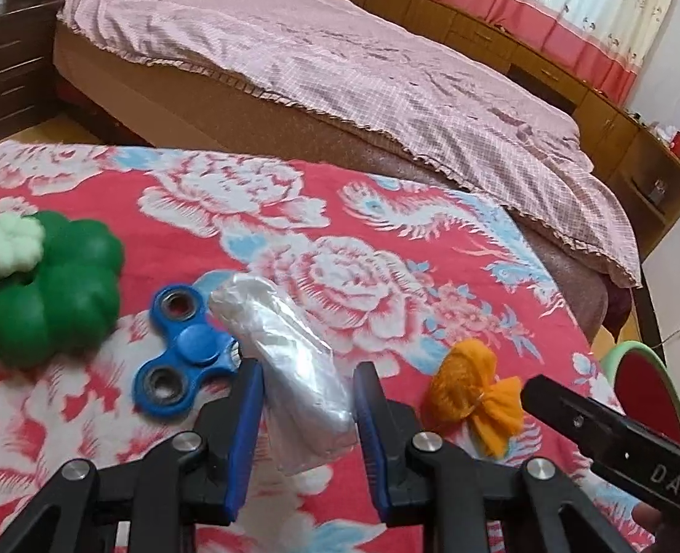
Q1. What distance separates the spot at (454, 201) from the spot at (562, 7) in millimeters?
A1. roughly 3110mm

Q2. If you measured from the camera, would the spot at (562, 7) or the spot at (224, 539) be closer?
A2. the spot at (224, 539)

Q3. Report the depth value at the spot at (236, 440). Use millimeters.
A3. roughly 76mm

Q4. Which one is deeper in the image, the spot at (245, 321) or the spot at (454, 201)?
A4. the spot at (454, 201)

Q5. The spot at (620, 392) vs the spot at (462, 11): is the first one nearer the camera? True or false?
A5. true

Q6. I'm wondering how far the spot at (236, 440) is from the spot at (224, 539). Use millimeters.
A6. roughly 83mm

